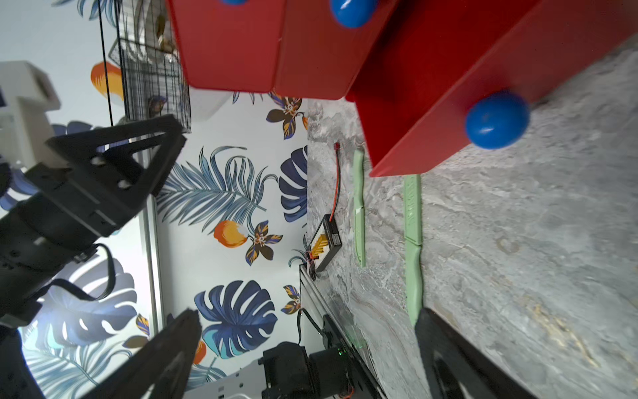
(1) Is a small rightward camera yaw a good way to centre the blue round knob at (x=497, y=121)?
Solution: yes
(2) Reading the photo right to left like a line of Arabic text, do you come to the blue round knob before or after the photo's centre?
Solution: before
